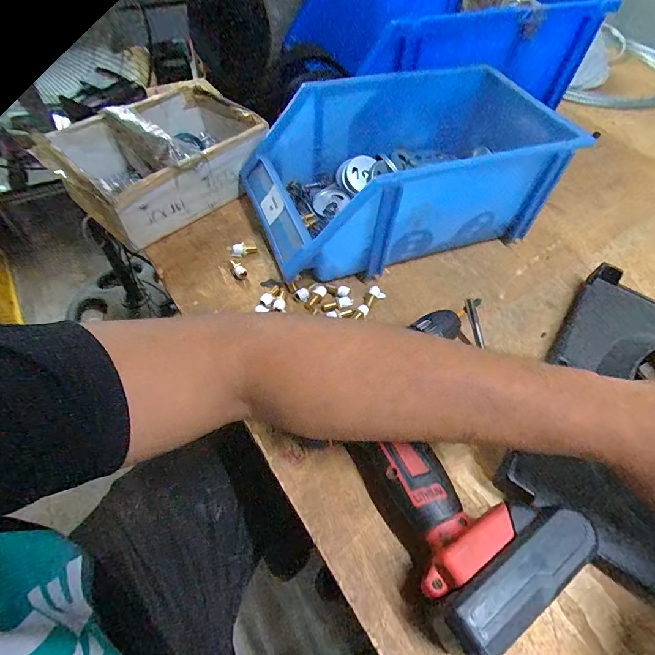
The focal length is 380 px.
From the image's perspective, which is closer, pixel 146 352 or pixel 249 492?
pixel 146 352

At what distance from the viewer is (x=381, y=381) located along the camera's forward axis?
22.8 centimetres

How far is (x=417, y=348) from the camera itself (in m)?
0.239

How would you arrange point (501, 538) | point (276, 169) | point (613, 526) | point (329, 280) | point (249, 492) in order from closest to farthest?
point (501, 538) → point (613, 526) → point (329, 280) → point (276, 169) → point (249, 492)

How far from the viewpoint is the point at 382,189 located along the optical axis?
325mm

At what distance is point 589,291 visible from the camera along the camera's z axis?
0.421 meters

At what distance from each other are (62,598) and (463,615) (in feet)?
0.803

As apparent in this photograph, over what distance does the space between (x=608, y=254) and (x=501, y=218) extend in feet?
0.556

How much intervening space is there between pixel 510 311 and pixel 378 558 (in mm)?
288

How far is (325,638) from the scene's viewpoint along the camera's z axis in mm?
867

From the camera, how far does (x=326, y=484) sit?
30.1 centimetres

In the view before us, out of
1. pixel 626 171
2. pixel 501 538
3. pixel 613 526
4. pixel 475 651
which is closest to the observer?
pixel 475 651

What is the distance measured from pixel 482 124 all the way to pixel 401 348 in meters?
0.400

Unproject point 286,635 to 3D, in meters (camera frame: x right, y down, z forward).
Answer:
(-0.096, 0.714, 0.879)

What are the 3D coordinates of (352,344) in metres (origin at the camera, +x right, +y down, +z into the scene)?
(0.016, 0.011, 0.236)

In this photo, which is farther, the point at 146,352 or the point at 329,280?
the point at 329,280

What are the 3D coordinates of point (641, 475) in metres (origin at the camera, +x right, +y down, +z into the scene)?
(0.177, 0.084, 0.215)

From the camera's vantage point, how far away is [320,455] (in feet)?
1.030

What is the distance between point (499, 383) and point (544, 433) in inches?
1.50

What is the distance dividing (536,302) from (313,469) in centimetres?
31.2

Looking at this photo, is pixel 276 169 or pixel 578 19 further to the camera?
pixel 578 19

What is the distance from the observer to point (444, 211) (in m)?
0.392

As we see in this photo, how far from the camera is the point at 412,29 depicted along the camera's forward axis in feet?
1.410
